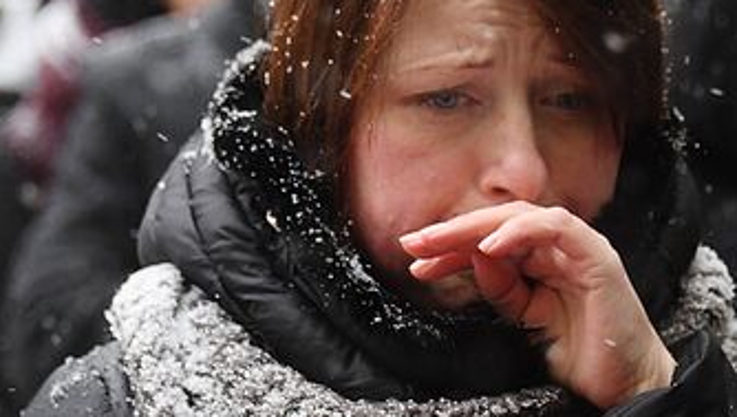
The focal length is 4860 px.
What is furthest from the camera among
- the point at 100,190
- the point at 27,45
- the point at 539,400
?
the point at 27,45

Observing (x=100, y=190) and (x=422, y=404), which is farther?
(x=100, y=190)

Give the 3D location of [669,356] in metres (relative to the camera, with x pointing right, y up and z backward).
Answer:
(0.26, -0.13, -4.16)

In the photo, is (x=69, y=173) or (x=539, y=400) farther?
(x=69, y=173)

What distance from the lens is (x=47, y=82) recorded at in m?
9.49

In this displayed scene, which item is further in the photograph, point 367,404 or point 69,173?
point 69,173

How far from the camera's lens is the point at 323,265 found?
4250 millimetres

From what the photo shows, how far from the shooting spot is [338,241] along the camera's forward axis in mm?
4277

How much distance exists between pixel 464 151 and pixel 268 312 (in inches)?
9.3

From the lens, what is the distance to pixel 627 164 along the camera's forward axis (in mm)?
4460

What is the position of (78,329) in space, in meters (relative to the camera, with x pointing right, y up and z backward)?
(-0.41, -0.17, -6.85)

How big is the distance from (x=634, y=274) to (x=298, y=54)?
36 centimetres

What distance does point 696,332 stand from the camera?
432 centimetres

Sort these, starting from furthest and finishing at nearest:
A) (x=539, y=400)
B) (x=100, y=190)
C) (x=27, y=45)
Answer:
(x=27, y=45)
(x=100, y=190)
(x=539, y=400)

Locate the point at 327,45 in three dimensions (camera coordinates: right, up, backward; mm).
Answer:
(-36, 144, -4304)

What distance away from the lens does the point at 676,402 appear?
400 cm

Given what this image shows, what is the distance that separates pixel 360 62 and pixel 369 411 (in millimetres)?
314

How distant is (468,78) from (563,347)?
0.82 ft

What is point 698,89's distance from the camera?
22.1 feet

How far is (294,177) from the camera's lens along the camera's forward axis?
4364mm

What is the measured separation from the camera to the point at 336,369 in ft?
13.8

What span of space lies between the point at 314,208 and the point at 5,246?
15.9 ft

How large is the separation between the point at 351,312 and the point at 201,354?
17 centimetres
